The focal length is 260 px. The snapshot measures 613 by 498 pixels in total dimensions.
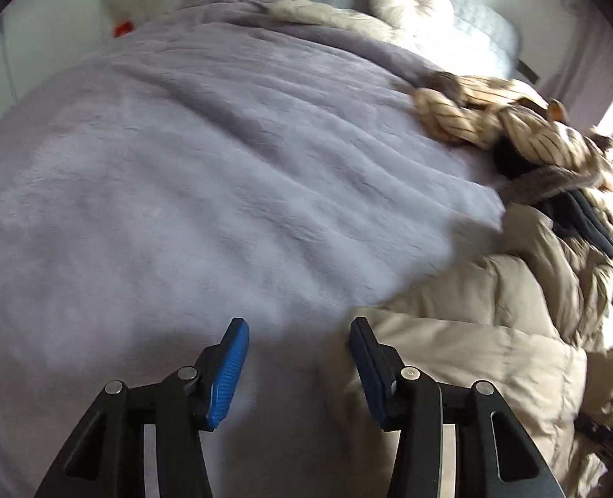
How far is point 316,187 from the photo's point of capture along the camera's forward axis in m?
0.215

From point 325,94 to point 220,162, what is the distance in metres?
0.236

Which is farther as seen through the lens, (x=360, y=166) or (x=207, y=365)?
(x=360, y=166)

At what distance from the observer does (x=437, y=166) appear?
0.295 metres

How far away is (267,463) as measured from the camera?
0.324ft

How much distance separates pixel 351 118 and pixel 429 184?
5.55 inches

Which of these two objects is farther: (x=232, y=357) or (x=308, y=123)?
(x=308, y=123)

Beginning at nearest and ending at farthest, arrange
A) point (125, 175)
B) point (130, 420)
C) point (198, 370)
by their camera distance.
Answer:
point (130, 420), point (198, 370), point (125, 175)

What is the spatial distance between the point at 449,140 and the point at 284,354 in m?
0.398

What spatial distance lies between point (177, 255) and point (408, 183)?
23.3 centimetres

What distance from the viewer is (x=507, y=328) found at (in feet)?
0.382

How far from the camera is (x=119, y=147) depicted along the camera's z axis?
19.9 cm

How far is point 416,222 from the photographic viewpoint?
8.97 inches

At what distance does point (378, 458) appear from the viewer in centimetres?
7.3

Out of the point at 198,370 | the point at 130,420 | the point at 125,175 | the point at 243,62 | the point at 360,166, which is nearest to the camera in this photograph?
the point at 130,420

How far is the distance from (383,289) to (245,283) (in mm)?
93

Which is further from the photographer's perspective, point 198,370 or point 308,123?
point 308,123

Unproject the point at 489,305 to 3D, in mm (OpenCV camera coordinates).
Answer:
(121, 36, 134)

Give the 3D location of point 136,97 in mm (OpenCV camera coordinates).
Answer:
(-265, -242, 286)

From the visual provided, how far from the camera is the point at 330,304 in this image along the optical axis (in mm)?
154

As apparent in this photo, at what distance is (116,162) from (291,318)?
216 mm

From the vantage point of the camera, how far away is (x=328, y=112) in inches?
12.20

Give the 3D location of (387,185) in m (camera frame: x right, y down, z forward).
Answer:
(0.082, -0.065, 0.246)
